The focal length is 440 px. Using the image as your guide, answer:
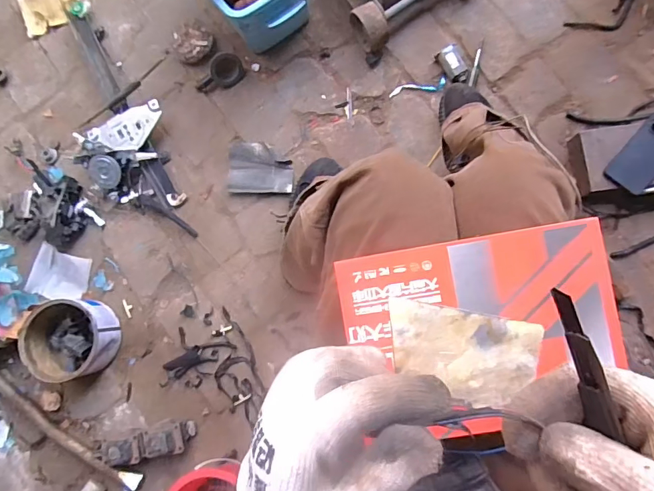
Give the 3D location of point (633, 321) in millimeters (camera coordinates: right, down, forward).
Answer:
(566, 141, 818)

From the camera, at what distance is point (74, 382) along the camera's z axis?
904 mm

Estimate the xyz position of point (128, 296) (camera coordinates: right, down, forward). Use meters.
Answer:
(-0.412, 0.105, 0.921)

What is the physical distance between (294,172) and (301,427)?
728mm

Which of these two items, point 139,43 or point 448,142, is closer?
point 448,142

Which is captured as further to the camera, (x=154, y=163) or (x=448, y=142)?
(x=154, y=163)

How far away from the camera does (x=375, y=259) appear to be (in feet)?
1.168

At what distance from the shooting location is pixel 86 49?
96.1 centimetres

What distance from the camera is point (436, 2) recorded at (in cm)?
89.8

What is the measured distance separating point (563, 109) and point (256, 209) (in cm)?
63.2

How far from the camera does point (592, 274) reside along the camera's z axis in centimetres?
34.3

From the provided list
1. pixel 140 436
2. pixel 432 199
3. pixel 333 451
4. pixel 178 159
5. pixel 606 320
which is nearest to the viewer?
pixel 333 451

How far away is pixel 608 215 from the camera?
2.726 feet

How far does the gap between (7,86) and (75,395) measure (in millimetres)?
700

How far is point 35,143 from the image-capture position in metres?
0.977

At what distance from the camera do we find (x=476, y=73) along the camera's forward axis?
0.874 metres

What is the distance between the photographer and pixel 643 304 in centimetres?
81.8

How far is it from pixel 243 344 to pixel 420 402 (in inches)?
28.61

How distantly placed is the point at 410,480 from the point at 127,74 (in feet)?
3.312

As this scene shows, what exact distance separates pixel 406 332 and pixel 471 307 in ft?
0.178

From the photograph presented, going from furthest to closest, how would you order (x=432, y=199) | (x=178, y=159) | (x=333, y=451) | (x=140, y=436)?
(x=178, y=159), (x=140, y=436), (x=432, y=199), (x=333, y=451)

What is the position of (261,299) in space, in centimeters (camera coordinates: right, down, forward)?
(-13.4, 11.0, 90.4)

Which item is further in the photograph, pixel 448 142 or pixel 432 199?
pixel 448 142
